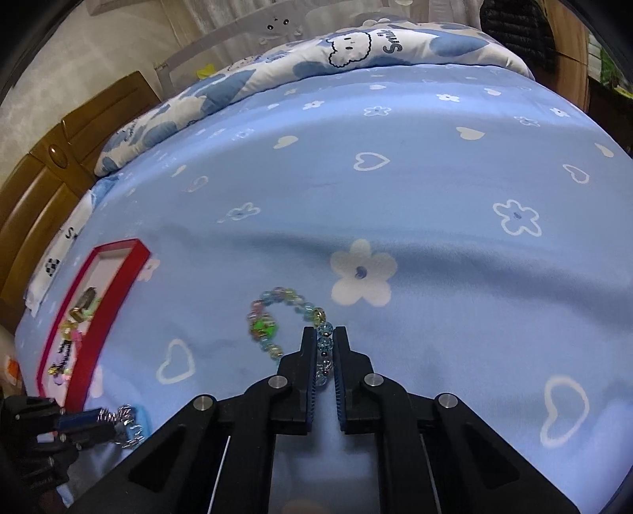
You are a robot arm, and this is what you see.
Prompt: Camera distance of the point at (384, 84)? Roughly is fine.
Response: roughly 400 mm

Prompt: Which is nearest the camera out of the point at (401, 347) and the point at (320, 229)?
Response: the point at (401, 347)

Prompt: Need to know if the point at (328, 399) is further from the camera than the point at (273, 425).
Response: yep

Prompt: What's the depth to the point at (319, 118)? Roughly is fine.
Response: roughly 335 mm

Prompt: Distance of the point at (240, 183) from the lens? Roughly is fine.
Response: roughly 273 mm

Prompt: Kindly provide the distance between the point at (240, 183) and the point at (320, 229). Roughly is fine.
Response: roughly 151 mm

